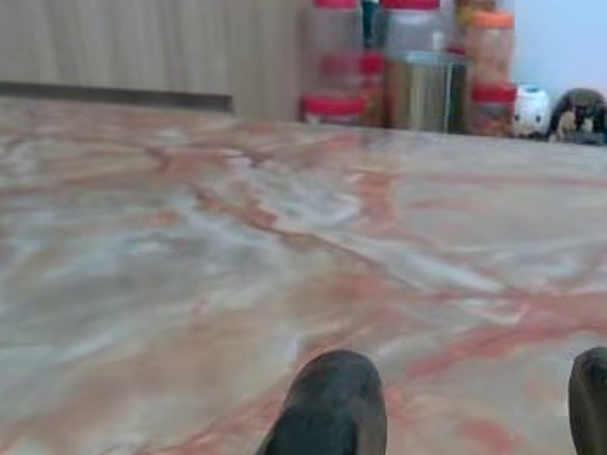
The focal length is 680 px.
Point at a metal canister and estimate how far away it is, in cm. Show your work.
Pixel: (427, 82)
Opposite edges: (388, 90), (467, 94)
Span in the image = √((467 - 388)² + (94 - 90)²) = 79 px
Physical span ≈ 12.8 cm
Distance from the camera = focal length × physical span / span in the image = 680 × 12.8 / 79 = 110.2 cm
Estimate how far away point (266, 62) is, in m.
0.98
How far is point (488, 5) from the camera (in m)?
1.26
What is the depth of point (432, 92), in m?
1.09
